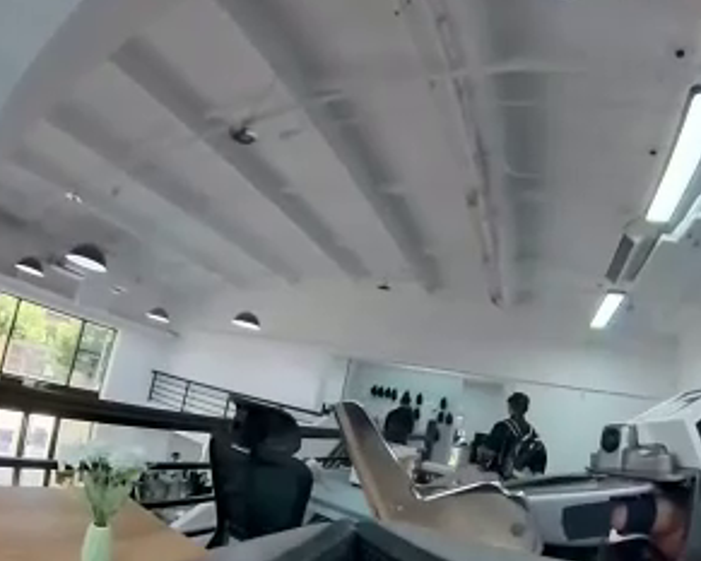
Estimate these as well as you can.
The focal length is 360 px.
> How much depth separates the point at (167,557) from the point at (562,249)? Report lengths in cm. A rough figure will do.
349 centimeters
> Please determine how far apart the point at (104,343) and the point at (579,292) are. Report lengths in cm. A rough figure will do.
812 centimeters
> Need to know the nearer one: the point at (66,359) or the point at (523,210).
the point at (523,210)
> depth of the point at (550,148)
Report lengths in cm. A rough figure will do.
285 centimeters
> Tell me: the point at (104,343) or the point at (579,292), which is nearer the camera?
the point at (579,292)
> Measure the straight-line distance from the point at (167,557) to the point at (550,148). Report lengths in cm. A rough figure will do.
352 centimeters
